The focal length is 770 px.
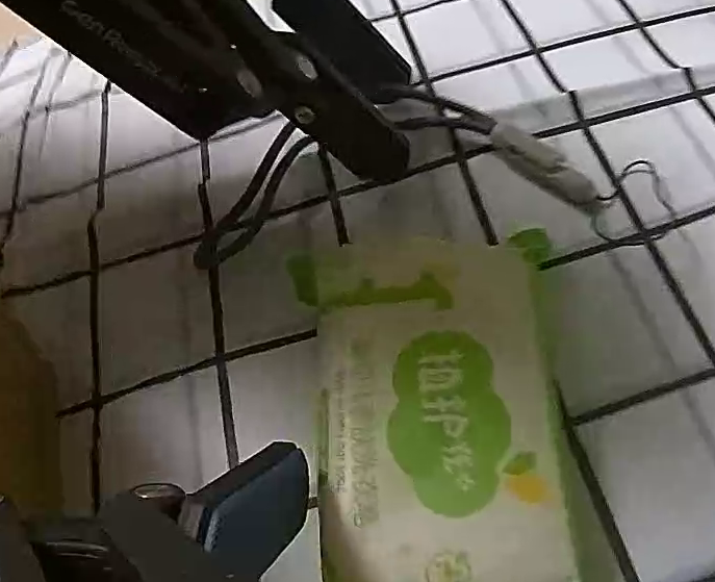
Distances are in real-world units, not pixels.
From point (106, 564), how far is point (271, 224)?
0.158m

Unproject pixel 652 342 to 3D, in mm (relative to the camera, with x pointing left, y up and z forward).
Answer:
(-70, -13, 178)

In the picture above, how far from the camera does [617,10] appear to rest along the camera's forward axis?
25.8cm

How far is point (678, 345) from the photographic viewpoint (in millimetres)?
176

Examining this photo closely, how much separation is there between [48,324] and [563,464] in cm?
16.2

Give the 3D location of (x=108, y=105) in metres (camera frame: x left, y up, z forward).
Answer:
(0.100, 0.070, 0.290)

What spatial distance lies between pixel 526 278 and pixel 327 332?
0.049m

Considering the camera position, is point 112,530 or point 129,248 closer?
point 112,530

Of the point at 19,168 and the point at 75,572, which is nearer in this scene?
the point at 75,572

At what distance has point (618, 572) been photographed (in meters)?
0.149

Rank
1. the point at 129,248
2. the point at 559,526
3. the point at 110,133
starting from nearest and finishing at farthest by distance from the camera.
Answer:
the point at 559,526, the point at 129,248, the point at 110,133

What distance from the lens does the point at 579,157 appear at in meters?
0.220

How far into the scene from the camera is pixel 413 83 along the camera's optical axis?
258mm

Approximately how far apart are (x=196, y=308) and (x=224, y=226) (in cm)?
2.9

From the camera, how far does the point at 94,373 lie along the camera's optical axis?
0.217 meters

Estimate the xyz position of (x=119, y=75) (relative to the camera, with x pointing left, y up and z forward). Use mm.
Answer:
(53, 45, 160)

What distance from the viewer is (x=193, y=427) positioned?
19.8 cm

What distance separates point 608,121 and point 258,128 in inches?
4.53

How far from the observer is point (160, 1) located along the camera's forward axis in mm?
158

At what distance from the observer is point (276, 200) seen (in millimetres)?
238

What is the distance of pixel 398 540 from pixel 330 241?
101 millimetres

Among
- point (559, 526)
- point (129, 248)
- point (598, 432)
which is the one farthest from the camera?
point (129, 248)

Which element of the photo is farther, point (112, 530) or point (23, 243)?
point (23, 243)
